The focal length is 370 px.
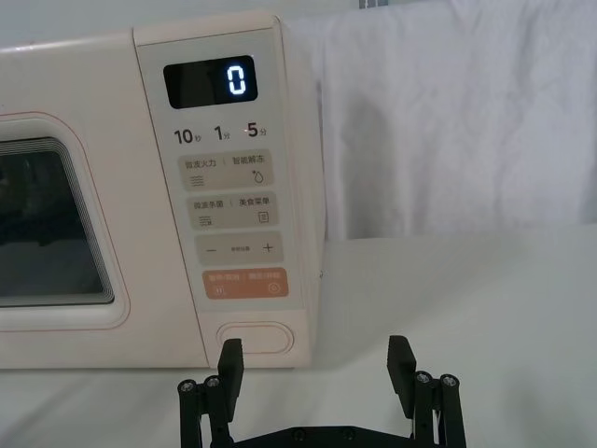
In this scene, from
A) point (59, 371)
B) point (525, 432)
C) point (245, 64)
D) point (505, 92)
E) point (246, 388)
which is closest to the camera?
point (245, 64)

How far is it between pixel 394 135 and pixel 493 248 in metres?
0.210

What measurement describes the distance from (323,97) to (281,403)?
1.358 ft

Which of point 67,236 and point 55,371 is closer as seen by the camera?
point 67,236

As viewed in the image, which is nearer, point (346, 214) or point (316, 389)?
point (316, 389)

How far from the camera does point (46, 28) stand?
62.3 centimetres

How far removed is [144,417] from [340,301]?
0.203 m

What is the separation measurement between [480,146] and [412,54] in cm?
16.6

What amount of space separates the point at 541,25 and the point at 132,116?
53.4cm

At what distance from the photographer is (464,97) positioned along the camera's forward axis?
1.692 feet

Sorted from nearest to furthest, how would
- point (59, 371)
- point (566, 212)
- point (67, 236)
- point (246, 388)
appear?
point (67, 236) → point (246, 388) → point (59, 371) → point (566, 212)

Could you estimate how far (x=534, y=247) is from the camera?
1.459 feet

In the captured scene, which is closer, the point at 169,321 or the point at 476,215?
the point at 169,321

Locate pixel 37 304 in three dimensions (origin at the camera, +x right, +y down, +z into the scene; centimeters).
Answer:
(-20.4, 6.2, 28.6)

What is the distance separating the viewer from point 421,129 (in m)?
0.535

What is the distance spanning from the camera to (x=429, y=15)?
0.485 meters

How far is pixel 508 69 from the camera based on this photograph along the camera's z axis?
1.640 ft

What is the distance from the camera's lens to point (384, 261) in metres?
0.449

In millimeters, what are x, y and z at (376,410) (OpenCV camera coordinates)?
(54, 127, 252)

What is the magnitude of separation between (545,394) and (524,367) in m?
0.025

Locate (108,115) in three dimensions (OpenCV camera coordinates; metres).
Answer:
(-0.113, -0.066, 0.218)

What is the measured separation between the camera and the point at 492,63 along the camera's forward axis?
0.499m

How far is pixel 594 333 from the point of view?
301 mm
